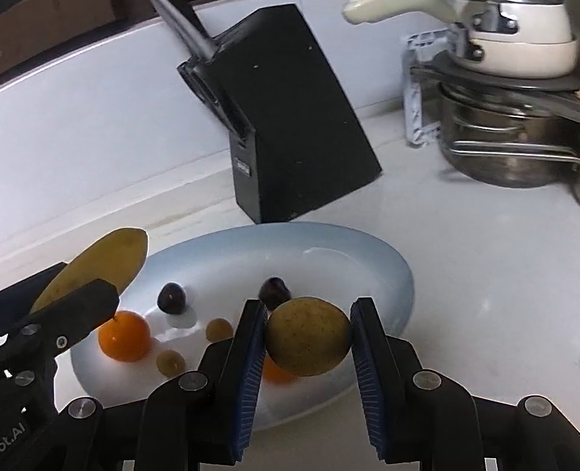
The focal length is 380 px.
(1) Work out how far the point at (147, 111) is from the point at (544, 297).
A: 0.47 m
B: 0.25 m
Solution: A
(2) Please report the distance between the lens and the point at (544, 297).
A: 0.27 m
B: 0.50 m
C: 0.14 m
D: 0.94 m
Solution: A
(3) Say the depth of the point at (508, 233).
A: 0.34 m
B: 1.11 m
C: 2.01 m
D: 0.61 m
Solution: A
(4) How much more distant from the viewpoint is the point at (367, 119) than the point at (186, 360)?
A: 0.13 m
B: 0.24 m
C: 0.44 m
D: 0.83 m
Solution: B
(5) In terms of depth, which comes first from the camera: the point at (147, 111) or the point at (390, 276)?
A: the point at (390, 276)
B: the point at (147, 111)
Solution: A
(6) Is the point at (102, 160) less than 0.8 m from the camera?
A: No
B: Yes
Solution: B
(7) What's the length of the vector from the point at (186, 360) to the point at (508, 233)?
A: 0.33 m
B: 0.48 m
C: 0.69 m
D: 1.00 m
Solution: A
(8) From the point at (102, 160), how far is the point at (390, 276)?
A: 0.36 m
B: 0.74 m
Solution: A
